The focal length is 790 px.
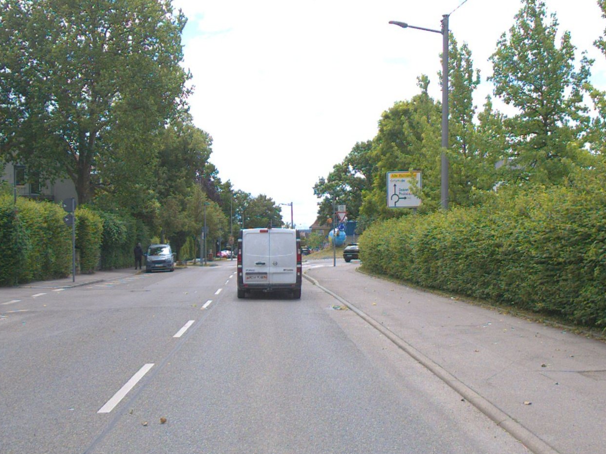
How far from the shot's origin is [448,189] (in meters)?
28.4

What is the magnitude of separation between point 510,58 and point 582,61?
83.3 inches

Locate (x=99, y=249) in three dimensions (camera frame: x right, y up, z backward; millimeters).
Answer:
(-11521, -1236, -44455)

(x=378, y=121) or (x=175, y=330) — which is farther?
(x=378, y=121)

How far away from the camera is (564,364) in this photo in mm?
9314

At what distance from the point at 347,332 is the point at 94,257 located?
105ft

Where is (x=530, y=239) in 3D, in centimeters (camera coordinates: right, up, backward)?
(447, -23, -1560)

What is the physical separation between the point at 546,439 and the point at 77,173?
66392 mm

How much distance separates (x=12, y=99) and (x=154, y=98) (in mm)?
12664

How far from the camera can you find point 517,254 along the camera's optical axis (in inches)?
641

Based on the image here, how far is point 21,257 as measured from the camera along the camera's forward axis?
2933cm

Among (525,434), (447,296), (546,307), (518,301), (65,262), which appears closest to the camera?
(525,434)

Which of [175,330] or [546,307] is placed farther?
[546,307]

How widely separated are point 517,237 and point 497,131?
6763 millimetres

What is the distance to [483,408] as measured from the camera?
743 centimetres

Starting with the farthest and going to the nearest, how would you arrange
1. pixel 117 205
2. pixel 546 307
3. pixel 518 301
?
pixel 117 205, pixel 518 301, pixel 546 307

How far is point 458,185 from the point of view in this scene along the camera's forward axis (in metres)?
30.7

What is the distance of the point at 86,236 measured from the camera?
1622 inches

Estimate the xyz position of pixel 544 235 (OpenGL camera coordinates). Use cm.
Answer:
(446, -16, -1463)

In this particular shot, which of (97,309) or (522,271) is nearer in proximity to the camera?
(522,271)

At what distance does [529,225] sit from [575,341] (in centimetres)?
477

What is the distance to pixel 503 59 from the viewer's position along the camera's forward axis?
2240cm

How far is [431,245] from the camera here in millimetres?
24202
